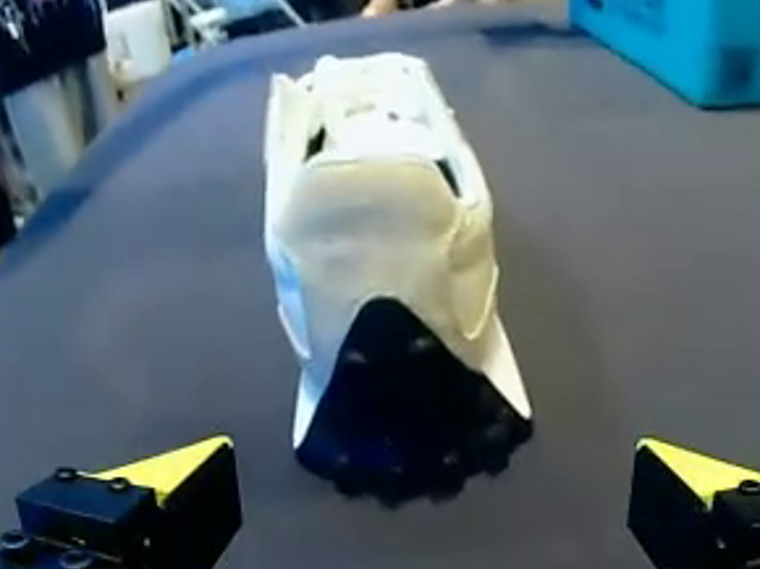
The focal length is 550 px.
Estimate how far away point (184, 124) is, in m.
0.561
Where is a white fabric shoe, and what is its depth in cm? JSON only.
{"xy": [381, 208], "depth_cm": 15.0}
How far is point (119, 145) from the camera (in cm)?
53.9
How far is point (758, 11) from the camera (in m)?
0.400
